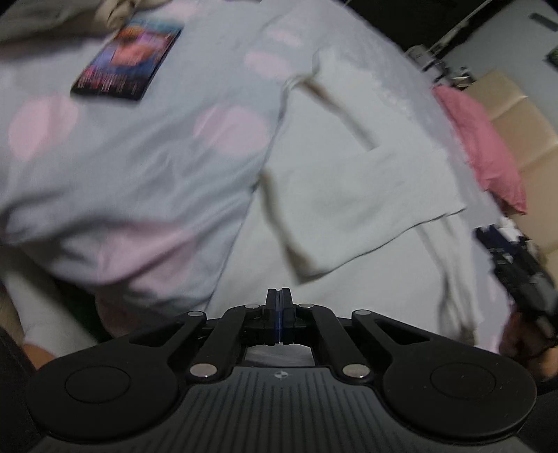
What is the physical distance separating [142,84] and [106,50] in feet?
0.264

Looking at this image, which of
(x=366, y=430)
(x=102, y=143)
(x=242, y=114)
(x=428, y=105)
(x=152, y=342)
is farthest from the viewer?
(x=428, y=105)

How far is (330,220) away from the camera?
0.234 m

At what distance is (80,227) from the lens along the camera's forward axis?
133 mm

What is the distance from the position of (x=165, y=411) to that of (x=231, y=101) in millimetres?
264

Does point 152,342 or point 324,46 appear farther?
point 324,46

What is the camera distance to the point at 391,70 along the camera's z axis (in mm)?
732

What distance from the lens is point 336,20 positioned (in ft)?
2.327

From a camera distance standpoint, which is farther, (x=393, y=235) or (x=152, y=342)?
(x=393, y=235)

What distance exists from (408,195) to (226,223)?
0.830ft

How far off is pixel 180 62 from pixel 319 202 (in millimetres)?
218

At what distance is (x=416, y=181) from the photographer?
1.139 feet

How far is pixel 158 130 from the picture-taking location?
185 millimetres

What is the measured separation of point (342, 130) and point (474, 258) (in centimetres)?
42.0

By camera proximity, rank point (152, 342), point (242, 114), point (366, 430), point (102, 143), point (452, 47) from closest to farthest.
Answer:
1. point (366, 430)
2. point (152, 342)
3. point (102, 143)
4. point (242, 114)
5. point (452, 47)

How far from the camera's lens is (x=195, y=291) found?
16.4 cm

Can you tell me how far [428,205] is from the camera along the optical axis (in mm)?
343

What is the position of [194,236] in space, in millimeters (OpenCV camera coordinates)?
(-60, 3, 172)

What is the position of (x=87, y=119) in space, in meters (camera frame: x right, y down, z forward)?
(-0.160, -0.092, 0.153)

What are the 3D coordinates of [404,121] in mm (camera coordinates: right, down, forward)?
(278, -252, 507)

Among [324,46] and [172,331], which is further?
[324,46]

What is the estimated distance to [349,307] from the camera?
8.50 inches

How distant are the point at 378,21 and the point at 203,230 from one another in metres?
2.728
